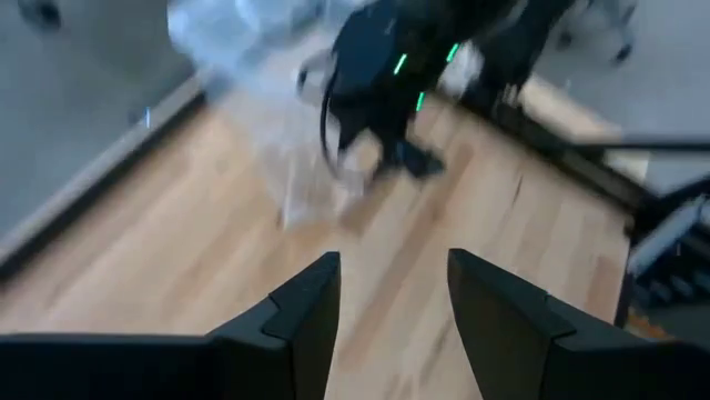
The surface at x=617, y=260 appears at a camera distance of 62 cm.
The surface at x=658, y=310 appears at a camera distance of 79 cm.
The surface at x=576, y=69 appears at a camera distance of 199 cm.
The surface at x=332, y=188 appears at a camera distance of 56 cm.
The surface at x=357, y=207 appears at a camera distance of 55 cm.
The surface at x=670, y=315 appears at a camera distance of 78 cm.
